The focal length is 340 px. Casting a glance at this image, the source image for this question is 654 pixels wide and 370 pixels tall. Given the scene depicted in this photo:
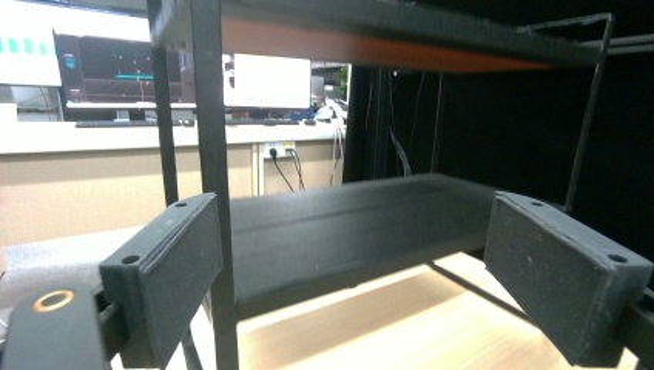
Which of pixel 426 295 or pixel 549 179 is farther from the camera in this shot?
pixel 549 179

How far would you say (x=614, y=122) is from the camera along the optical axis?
2.623ft

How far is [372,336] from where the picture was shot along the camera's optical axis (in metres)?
0.35

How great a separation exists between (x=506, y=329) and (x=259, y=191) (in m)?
1.30

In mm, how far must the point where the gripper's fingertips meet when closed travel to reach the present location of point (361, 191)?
269

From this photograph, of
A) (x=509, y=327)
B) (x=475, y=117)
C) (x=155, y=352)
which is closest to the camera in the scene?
(x=155, y=352)

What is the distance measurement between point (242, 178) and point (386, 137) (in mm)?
669

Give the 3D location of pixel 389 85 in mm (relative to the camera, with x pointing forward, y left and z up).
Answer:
(1374, -256, 411)

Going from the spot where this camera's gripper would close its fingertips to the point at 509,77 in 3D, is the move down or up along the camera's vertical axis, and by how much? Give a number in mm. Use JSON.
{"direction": "up", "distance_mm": 334}

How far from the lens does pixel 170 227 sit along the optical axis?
7.7cm

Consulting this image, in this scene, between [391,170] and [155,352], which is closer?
[155,352]

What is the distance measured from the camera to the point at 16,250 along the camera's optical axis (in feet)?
3.91

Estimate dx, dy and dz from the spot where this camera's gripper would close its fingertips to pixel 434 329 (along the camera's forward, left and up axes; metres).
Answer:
(0.258, -0.110, -0.152)

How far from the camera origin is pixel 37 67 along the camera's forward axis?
3214mm

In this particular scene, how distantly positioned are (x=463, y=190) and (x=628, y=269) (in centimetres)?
36.4

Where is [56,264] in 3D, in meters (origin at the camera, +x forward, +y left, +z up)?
(1.261, 1.028, -0.299)

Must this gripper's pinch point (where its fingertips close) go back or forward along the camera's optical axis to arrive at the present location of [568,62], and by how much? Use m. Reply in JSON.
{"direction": "forward", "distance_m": 0.170}

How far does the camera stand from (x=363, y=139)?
5.251ft

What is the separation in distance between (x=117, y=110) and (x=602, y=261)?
181.4cm

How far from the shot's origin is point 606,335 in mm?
65

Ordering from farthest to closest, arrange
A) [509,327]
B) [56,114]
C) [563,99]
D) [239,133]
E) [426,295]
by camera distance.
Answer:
[56,114] → [239,133] → [563,99] → [426,295] → [509,327]

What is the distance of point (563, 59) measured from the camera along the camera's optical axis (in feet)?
0.91

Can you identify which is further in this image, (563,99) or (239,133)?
(239,133)

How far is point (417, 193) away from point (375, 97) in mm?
1097

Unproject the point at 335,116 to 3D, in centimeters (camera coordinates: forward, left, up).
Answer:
(195.4, -4.9, 40.4)

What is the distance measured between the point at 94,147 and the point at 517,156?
140.7cm

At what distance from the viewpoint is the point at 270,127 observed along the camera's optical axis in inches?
65.30
